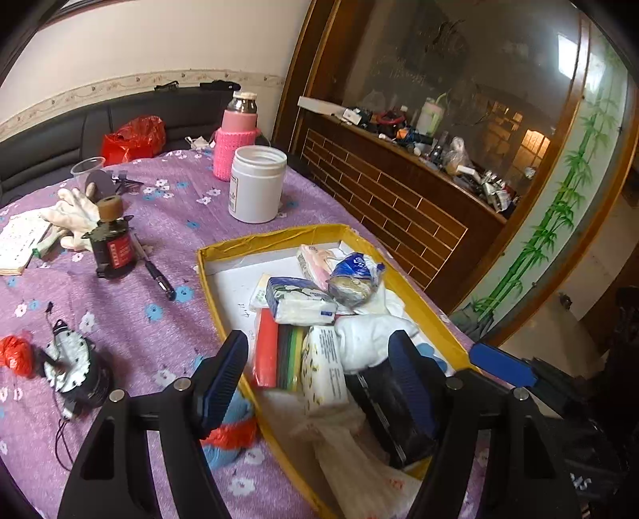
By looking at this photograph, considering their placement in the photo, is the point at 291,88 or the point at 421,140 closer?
the point at 421,140

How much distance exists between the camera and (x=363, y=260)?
289mm

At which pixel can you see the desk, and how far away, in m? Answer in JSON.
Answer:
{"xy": [120, 304], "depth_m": 0.208}

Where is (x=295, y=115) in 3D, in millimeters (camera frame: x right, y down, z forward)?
(-151, -1014, 1391)

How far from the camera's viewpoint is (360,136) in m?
0.932

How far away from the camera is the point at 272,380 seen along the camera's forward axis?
0.195 m

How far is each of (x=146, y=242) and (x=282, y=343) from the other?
0.246 m

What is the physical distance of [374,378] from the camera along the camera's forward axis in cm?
21.0

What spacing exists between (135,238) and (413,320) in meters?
0.399

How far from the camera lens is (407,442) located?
0.538ft

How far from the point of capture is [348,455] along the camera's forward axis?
136 millimetres

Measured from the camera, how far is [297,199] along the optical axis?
0.451m

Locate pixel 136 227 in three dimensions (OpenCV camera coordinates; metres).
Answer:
(-0.281, -0.064, 0.300)

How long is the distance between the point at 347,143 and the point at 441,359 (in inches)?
39.32

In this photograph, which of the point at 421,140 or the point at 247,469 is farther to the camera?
the point at 421,140

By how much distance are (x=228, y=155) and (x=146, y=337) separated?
1.192 ft

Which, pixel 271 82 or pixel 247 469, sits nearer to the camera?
pixel 247 469

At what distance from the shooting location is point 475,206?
695mm
